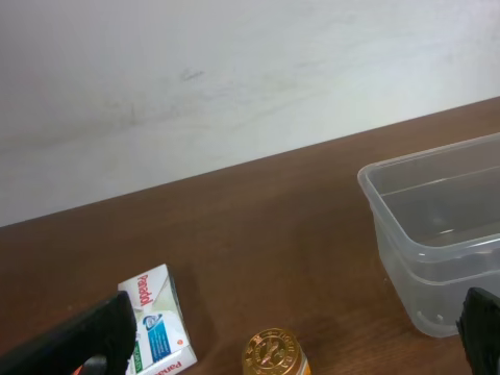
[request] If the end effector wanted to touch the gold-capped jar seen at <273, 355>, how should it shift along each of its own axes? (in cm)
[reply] 2 centimeters to the left / 12 centimeters down / 8 centimeters forward
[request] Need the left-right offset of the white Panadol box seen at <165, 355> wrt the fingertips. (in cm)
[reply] 11 centimeters to the left
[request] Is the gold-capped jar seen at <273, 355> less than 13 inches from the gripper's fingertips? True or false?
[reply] true
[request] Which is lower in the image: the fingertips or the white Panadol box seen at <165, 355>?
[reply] the white Panadol box seen at <165, 355>
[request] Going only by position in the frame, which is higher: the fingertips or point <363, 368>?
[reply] the fingertips
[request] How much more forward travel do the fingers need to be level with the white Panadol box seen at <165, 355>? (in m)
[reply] 0.11 meters
